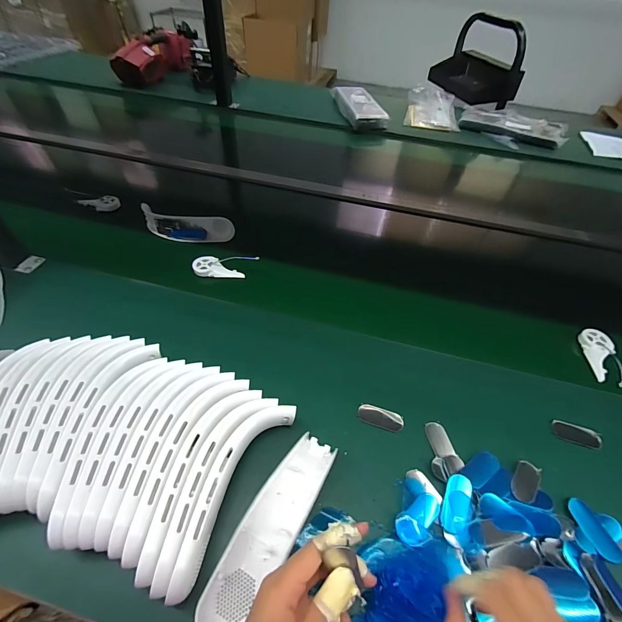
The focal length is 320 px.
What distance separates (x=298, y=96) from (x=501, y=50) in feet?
2.543

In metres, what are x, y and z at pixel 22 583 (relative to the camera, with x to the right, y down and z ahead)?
(-0.280, 0.265, 0.311)

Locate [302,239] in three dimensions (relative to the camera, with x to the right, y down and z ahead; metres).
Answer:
(-0.021, -0.172, 0.775)

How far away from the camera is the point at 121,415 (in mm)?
360

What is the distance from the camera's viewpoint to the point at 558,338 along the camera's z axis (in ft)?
1.830

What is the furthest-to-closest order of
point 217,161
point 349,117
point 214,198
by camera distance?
point 217,161
point 214,198
point 349,117

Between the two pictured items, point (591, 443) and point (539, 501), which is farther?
point (591, 443)

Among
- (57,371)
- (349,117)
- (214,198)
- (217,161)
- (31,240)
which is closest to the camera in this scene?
(57,371)

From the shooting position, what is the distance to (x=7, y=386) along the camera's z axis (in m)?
0.375

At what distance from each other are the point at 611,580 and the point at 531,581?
0.564 ft

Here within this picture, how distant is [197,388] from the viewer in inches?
15.33

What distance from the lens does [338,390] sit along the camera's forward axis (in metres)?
0.439

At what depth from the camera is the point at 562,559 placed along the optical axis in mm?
329

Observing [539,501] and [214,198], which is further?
[214,198]

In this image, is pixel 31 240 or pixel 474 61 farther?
pixel 474 61

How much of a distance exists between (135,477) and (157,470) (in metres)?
0.020

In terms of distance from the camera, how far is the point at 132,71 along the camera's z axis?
1.105m

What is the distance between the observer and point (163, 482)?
0.318m

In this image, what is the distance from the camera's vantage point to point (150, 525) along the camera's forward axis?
0.293 metres

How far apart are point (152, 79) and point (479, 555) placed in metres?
1.551

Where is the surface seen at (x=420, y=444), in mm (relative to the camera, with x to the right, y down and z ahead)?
(137, 166, 399)

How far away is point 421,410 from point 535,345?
31.3 centimetres

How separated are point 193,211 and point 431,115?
0.992 m
